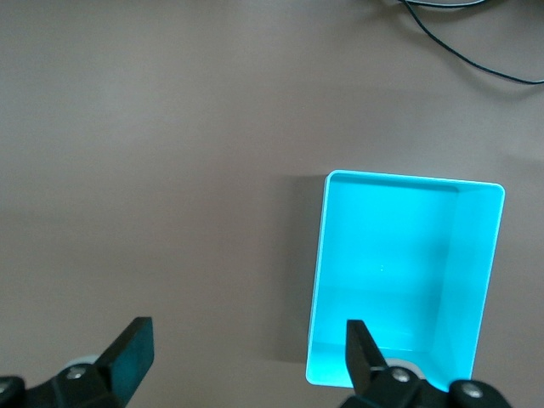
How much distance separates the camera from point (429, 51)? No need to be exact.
About 510 millimeters.
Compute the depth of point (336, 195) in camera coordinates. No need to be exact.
About 547 millimeters.
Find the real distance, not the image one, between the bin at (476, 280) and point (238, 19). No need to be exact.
About 537 millimeters.
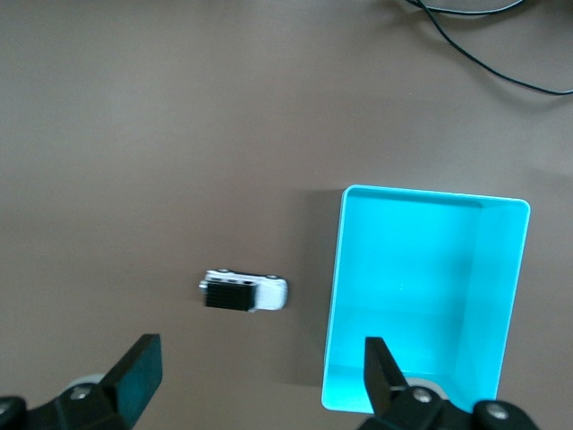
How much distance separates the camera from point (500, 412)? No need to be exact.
About 93 millimeters.
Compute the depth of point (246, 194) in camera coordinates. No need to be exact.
About 552 millimeters.
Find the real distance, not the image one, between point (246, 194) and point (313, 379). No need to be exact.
About 335 millimeters.
